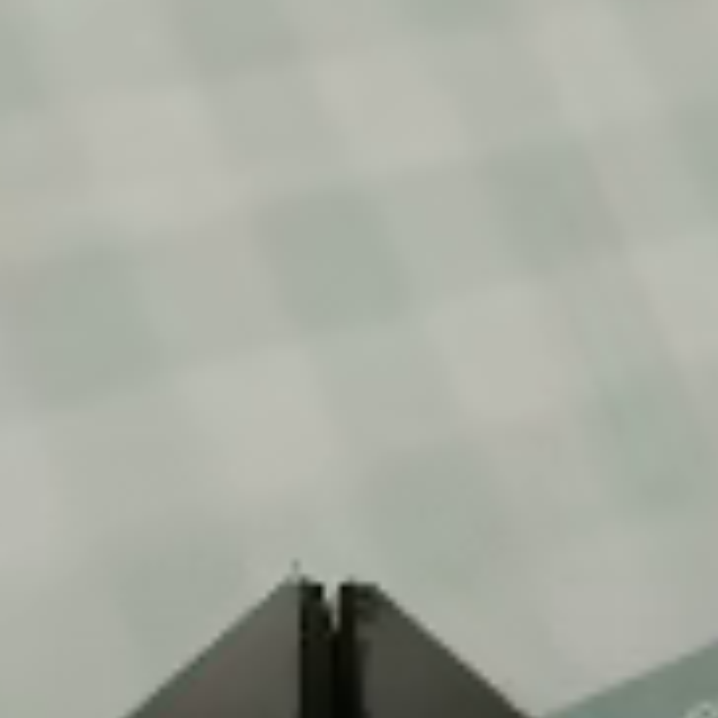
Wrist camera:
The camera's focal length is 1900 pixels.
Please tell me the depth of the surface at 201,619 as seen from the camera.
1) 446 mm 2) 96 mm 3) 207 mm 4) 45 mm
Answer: 1) 446 mm
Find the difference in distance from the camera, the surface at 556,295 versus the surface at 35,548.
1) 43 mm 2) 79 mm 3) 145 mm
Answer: 2) 79 mm
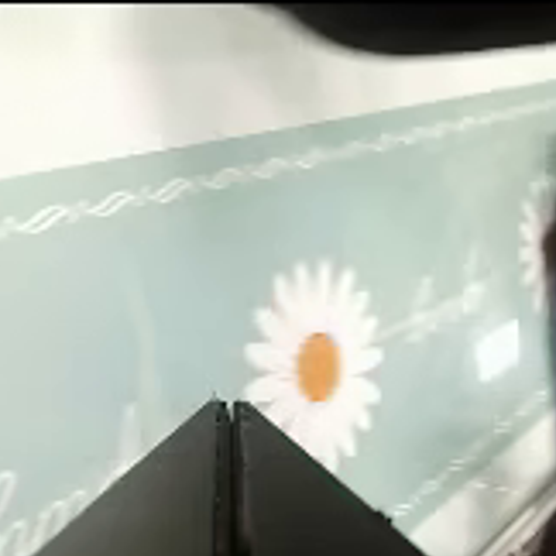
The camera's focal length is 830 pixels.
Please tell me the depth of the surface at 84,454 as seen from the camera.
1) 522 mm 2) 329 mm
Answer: 2) 329 mm
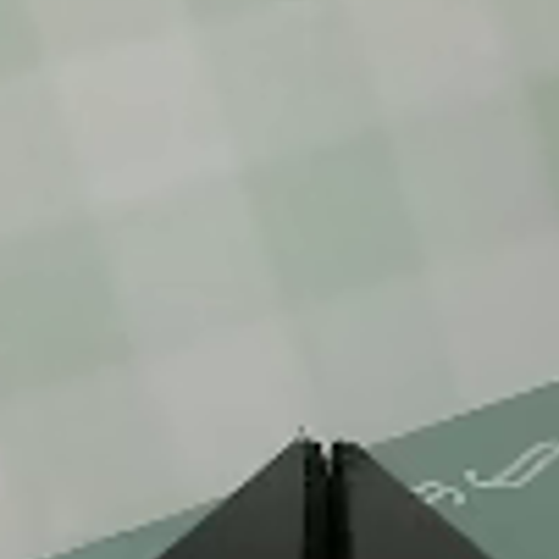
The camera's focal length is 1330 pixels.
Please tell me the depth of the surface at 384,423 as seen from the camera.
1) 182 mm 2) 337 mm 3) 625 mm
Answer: 2) 337 mm
